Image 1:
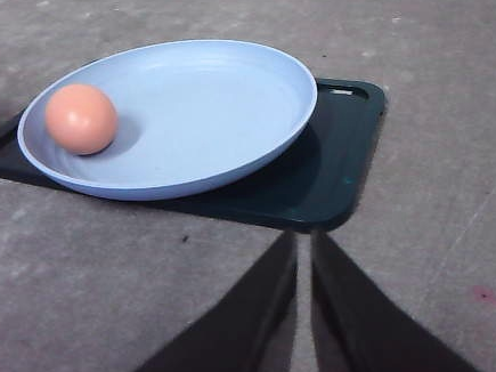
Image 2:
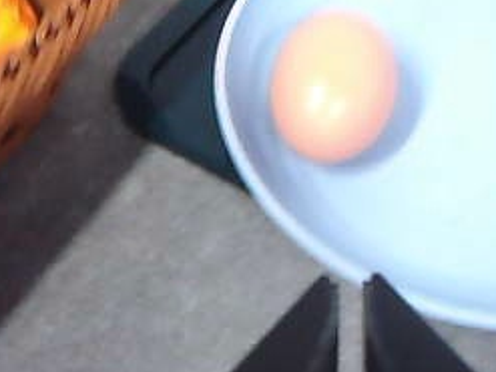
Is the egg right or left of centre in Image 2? right
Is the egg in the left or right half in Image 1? left
